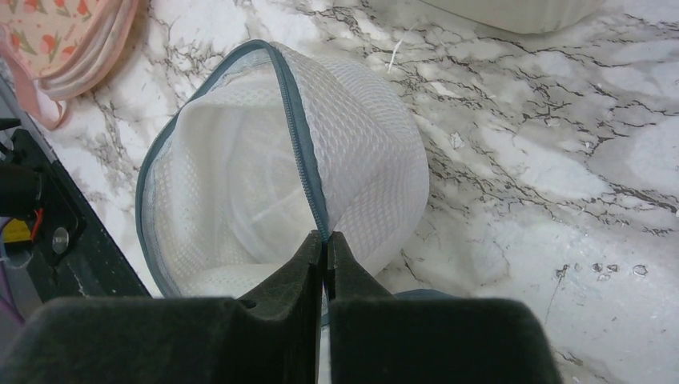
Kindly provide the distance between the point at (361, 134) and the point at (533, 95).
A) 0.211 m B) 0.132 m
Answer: B) 0.132 m
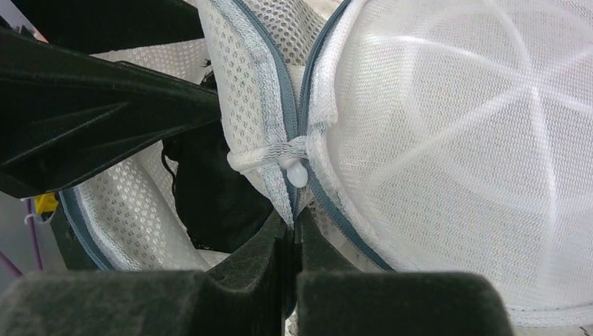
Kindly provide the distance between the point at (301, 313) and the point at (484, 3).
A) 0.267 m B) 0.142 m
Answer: B) 0.142 m
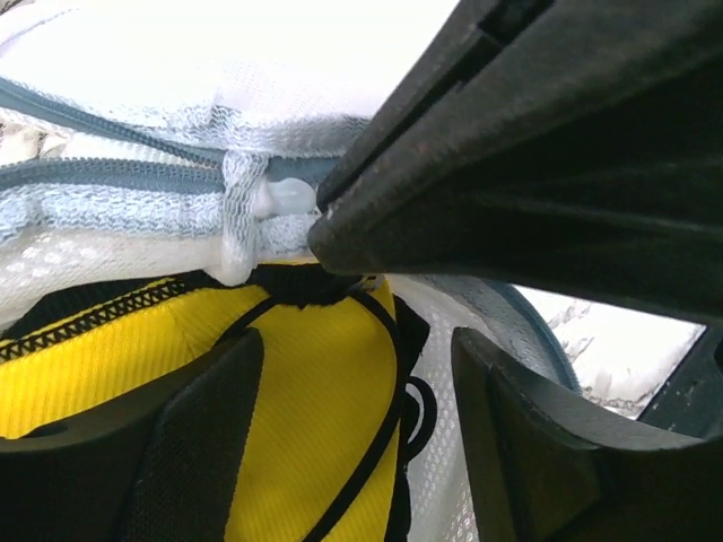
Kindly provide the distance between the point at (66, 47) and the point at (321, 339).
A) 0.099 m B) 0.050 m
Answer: A) 0.099 m
